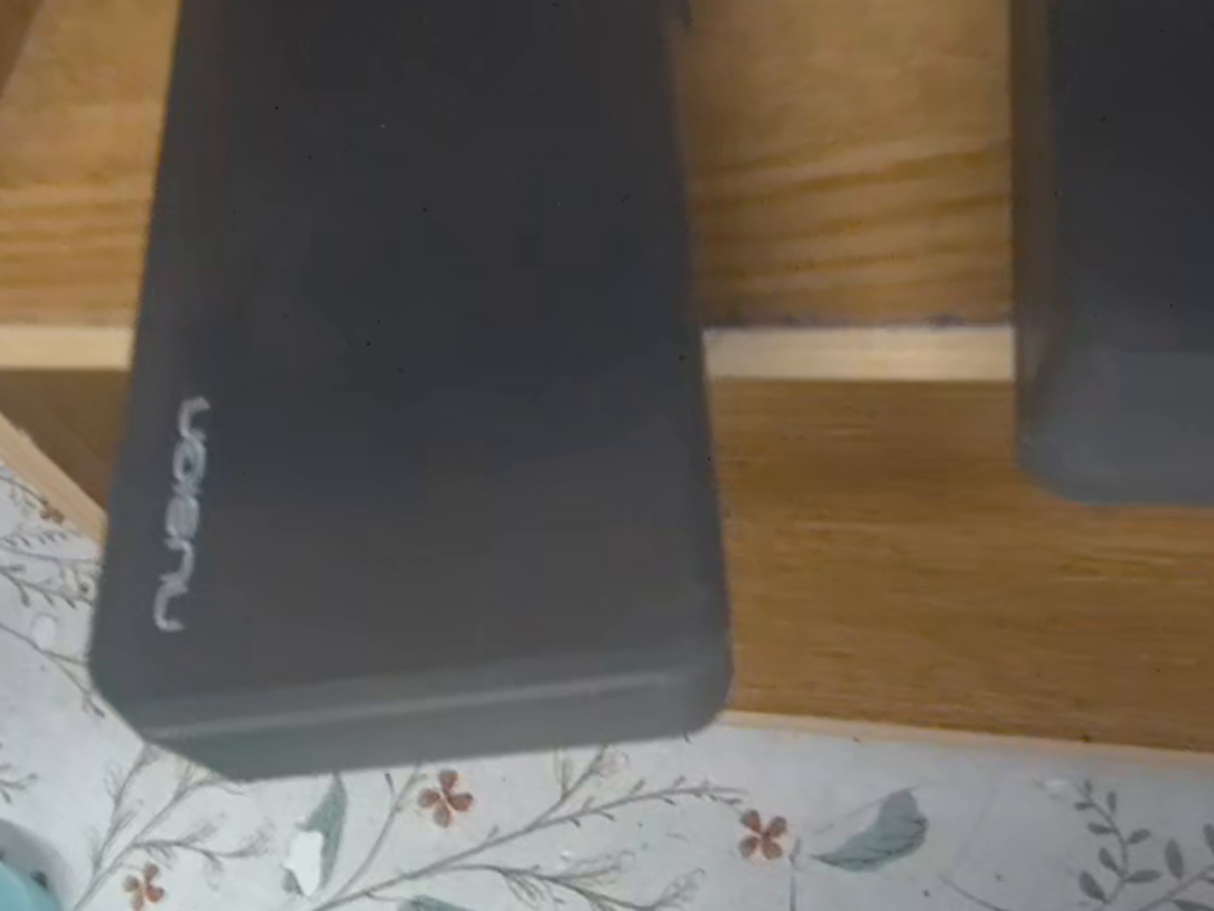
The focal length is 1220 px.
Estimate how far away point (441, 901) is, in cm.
32.3
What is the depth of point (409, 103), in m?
0.155
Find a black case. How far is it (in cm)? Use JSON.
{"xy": [416, 521], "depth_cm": 13.3}
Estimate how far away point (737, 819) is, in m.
0.313
